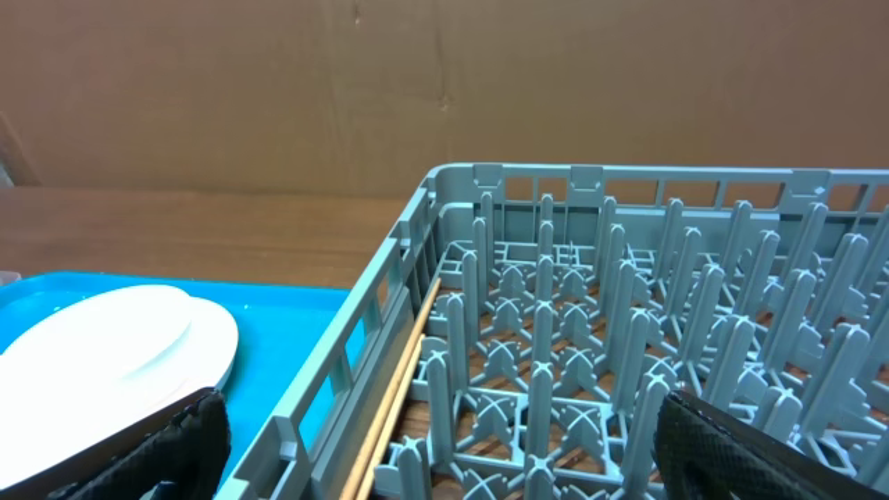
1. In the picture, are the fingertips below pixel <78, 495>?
No.
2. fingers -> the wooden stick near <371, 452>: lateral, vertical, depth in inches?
I'd say 1.6 inches left, 5.6 inches down and 4.4 inches forward.
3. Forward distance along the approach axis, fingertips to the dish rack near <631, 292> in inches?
Roughly 7.4 inches ahead of the tips.
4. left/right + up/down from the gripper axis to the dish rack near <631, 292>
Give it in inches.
To line the gripper up with the dish rack near <631, 292> in its own frame, it should move 4.9 inches right and 3.1 inches down.
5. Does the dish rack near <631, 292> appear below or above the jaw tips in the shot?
The dish rack near <631, 292> appears above the jaw tips in the shot.
